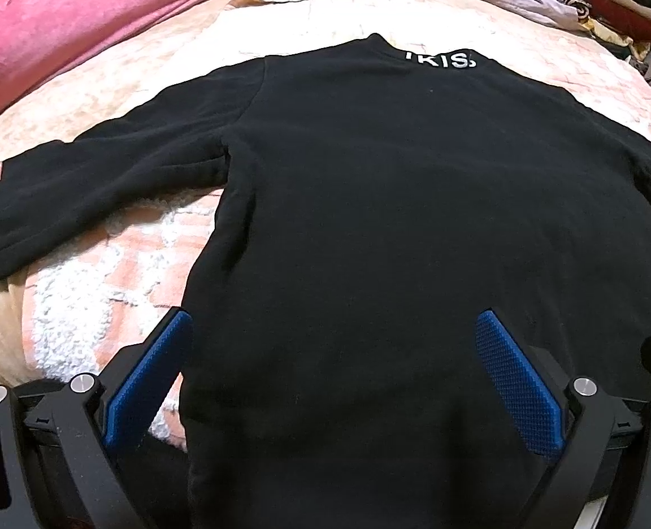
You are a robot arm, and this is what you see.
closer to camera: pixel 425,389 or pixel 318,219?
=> pixel 425,389
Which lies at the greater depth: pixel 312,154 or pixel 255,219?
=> pixel 312,154
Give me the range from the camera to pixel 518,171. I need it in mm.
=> 230 millimetres
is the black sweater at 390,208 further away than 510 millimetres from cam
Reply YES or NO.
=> NO
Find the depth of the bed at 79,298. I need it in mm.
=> 179 millimetres
